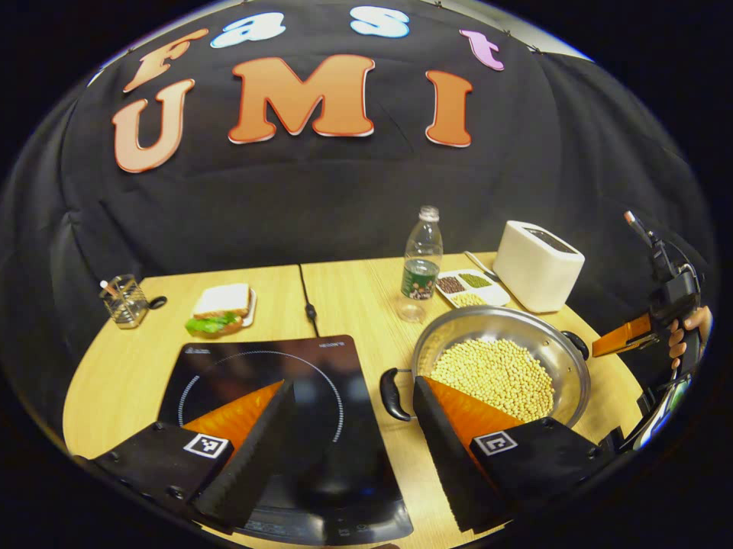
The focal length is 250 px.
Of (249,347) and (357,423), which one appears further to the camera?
(249,347)

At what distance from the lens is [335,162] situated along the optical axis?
50.7 cm

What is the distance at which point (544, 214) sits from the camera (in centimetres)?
72.4

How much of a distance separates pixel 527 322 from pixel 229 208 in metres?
0.693

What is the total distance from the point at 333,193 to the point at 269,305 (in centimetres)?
33.2

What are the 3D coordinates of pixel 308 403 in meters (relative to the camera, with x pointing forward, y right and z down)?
(0.232, -0.062, 0.167)

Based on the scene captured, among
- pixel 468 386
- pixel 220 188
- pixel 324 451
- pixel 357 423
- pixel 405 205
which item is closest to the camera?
pixel 324 451

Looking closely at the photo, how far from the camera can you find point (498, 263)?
22.56 inches

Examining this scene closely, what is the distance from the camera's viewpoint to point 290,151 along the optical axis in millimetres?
467

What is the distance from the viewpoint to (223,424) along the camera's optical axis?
7.7 centimetres

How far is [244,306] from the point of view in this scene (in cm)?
39.0

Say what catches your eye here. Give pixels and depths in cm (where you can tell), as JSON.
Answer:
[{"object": "small glass holder", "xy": [125, 301]}, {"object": "sandwich", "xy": [221, 309], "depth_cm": 36.6}, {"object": "water bottle", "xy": [421, 259]}, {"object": "induction cooktop", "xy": [217, 374], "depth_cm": 24.3}, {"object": "pot", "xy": [499, 369], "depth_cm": 29.9}]

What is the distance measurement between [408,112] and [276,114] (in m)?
0.317

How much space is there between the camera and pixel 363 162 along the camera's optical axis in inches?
20.48

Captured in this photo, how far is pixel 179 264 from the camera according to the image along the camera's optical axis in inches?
22.44

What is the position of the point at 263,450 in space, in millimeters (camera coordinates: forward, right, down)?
(71, -42, 87)

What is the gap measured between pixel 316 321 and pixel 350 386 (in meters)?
0.192

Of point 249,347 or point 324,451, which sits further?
point 249,347
